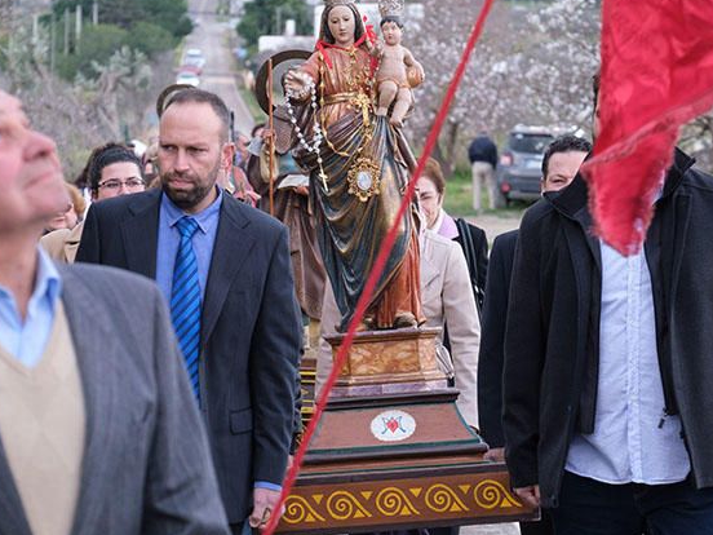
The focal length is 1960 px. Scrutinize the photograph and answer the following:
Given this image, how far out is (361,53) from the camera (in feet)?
25.6

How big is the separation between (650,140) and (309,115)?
3.84 meters

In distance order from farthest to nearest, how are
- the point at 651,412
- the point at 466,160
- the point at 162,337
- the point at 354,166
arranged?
1. the point at 466,160
2. the point at 354,166
3. the point at 651,412
4. the point at 162,337

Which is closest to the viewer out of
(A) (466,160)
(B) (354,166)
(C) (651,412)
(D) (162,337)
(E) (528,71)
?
(D) (162,337)

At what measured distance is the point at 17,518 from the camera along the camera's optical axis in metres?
3.18

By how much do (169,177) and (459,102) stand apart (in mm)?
50611

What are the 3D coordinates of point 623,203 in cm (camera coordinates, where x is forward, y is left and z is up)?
(427, -58, 14)

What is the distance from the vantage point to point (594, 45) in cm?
3259

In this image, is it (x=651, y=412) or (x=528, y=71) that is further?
(x=528, y=71)

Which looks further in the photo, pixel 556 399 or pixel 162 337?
pixel 556 399

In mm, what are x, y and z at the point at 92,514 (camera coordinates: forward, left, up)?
(3255, 437, -409)

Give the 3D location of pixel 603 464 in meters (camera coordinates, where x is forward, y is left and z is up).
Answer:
(5.72, -0.72, -0.57)

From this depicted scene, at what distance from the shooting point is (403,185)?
311 inches

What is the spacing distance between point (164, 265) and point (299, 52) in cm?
278

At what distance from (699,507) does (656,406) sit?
12.2 inches

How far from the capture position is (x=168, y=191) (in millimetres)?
5940

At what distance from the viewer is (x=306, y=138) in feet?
25.5

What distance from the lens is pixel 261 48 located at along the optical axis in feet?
247

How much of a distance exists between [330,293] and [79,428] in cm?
529

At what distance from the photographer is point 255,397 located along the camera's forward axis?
5.98 m

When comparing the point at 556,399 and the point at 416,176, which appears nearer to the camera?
the point at 416,176

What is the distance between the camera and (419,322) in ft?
25.7

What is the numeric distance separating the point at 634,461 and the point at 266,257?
1.26 m
